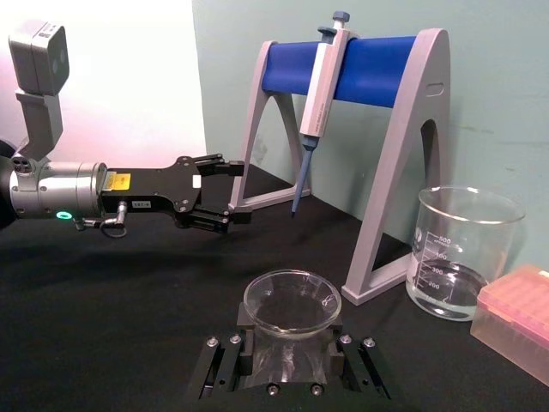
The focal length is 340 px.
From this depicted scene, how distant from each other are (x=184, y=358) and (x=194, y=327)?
0.038m

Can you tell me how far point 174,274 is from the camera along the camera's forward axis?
0.420 metres

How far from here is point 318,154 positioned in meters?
0.622

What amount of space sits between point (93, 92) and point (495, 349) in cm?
99.7

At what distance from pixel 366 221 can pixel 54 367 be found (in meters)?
0.322

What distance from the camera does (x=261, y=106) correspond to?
0.536 m

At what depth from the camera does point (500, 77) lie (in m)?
0.339

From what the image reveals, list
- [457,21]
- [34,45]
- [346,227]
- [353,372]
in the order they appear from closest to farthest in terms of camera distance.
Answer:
[353,372] < [34,45] < [457,21] < [346,227]

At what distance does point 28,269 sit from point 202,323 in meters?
0.263

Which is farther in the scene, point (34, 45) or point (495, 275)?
point (495, 275)

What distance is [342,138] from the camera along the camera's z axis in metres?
0.560

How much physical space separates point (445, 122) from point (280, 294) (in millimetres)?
280

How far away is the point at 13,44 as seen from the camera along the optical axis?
222mm

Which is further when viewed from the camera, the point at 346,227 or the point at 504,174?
the point at 346,227

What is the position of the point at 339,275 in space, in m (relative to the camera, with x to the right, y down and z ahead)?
(0.083, 0.085, 0.419)

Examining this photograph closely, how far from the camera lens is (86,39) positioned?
2.762ft

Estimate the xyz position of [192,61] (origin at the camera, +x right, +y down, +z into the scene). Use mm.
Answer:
(-230, -419, 973)

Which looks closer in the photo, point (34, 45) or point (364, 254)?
point (34, 45)

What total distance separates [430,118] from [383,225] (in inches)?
4.47

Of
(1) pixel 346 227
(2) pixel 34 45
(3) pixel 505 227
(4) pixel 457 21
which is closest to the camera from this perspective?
(2) pixel 34 45

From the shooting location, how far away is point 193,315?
35.2 centimetres

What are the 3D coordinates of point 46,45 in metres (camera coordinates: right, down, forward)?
(-0.153, -0.109, 0.227)

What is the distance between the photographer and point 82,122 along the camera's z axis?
0.907 m
